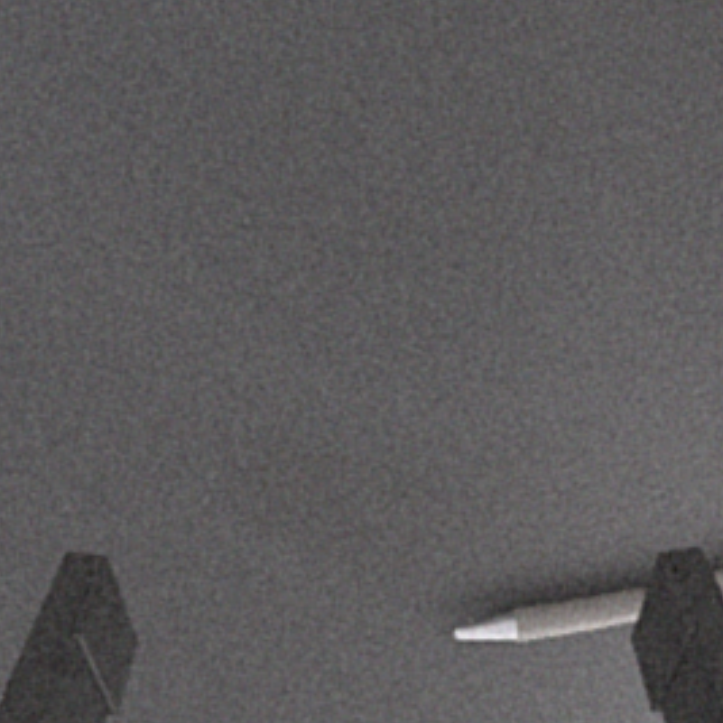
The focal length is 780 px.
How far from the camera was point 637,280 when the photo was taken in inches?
4.94

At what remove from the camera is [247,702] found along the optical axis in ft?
0.60

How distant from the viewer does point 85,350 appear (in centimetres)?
13.0

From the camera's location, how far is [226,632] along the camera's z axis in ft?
0.55

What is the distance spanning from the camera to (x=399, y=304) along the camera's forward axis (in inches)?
4.98

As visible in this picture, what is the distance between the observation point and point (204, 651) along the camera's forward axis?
17.2 centimetres

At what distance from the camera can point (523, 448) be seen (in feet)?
0.47
